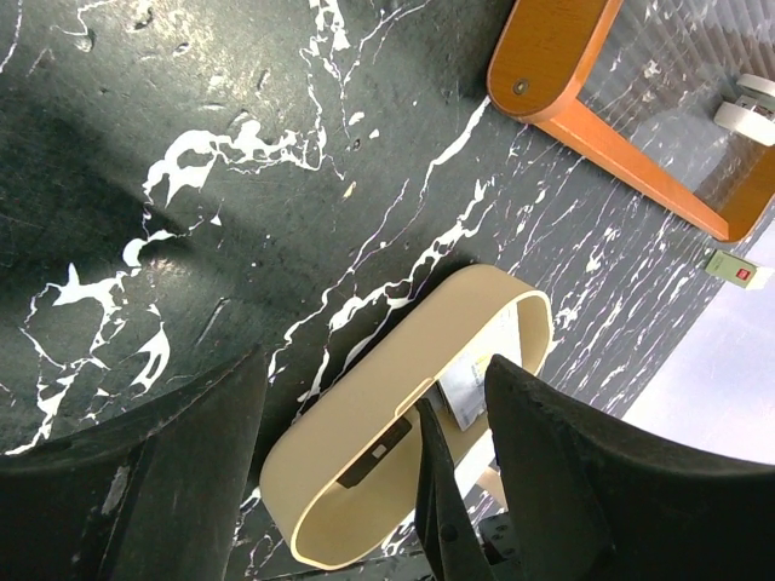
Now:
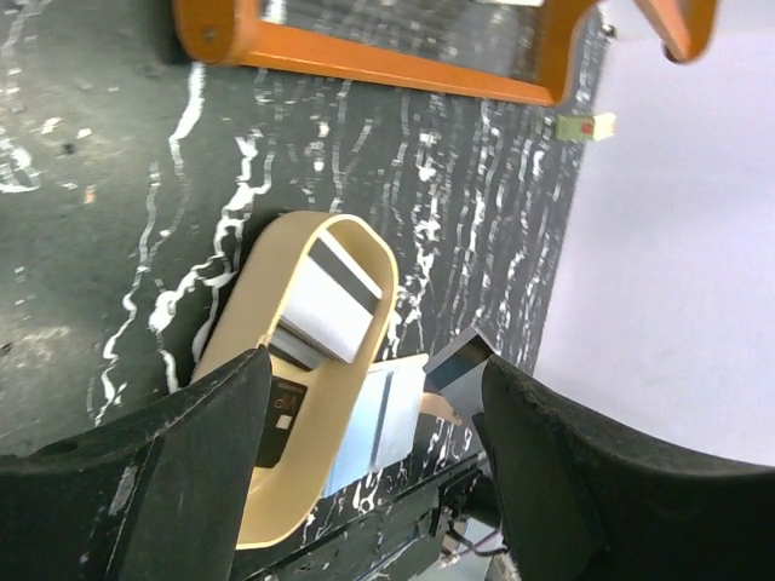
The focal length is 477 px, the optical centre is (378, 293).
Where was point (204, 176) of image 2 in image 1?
[436, 204]
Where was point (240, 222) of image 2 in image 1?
[439, 256]
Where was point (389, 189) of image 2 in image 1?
[558, 269]
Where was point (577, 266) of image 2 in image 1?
[661, 398]
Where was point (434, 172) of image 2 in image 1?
[598, 266]
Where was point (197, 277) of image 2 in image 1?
[384, 293]
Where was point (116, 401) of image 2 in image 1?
[271, 380]
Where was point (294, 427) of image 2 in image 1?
[385, 458]
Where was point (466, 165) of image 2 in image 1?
[626, 269]
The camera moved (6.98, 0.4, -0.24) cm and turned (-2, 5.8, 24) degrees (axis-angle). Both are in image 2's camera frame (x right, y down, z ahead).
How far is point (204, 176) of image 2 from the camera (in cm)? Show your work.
Same point in image 1: (436, 204)
Lens distortion: small
Without the rotation = (436, 204) rotated by (2, -5.8, -24) degrees = (344, 181)
Disparity in x = 344 − 204 = 140 px
Pixels from centre = 344 − 378 = -34 px
Depth = (focal length × move right − pixels from centre × move ahead) ÷ disparity = (477 × 6.98 − (-34) × (-0.24)) ÷ 140 = (3329.46 − 8.16) ÷ 140 = 3321.3 ÷ 140 = 23.7 cm
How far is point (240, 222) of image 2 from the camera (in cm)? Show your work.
Same point in image 1: (439, 256)
Lens distortion: small
Without the rotation = (439, 256) rotated by (2, -5.8, -24) degrees = (368, 228)
Disparity in x = 368 − 240 = 128 px
Pixels from centre = 368 − 378 = -10 px
Depth = (focal length × move right − pixels from centre × move ahead) ÷ disparity = (477 × 6.98 − (-10) × (-0.24)) ÷ 128 = (3329.46 − 2.4) ÷ 128 = 3327.06 ÷ 128 = 26.0 cm
